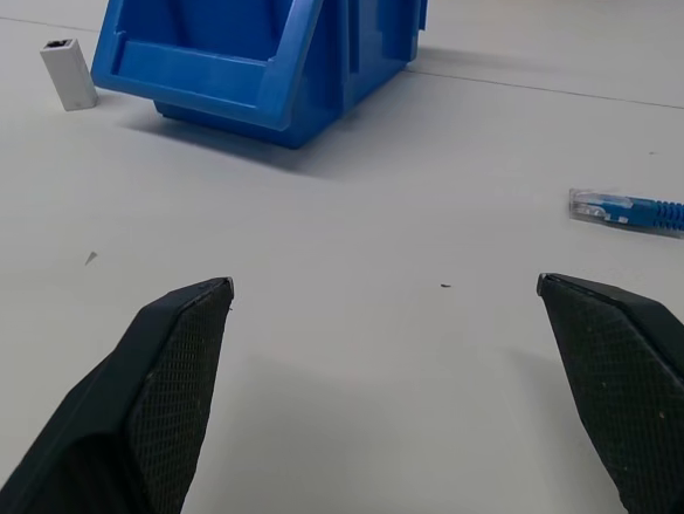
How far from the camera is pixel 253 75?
196 mm

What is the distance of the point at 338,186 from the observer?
0.676 ft

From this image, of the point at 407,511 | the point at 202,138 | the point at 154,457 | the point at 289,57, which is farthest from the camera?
the point at 202,138

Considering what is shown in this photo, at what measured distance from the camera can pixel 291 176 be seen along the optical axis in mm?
214

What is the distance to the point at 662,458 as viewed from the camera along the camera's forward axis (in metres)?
0.06

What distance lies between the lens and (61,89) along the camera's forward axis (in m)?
0.26

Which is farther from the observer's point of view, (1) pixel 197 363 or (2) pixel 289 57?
(2) pixel 289 57

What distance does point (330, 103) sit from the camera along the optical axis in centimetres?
23.4

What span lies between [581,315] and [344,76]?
0.573 feet

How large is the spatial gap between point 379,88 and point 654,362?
0.25 metres

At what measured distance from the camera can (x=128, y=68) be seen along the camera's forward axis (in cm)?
22.3

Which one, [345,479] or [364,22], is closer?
[345,479]

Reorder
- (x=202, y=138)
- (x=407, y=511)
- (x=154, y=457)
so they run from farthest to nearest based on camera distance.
1. (x=202, y=138)
2. (x=407, y=511)
3. (x=154, y=457)

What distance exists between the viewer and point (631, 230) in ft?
0.57

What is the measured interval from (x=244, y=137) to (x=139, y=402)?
0.20m

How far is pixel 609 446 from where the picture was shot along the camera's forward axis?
76mm

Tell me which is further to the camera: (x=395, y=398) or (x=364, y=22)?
(x=364, y=22)

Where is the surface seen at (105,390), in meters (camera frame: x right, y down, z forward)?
(-0.031, 0.018, 0.061)

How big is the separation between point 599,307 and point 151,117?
0.26 m

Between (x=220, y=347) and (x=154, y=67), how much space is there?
176mm

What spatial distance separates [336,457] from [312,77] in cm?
16.9

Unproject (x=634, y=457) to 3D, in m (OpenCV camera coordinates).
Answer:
(0.045, 0.031, 0.070)

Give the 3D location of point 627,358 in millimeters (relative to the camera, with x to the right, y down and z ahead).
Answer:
(45, 16, 72)
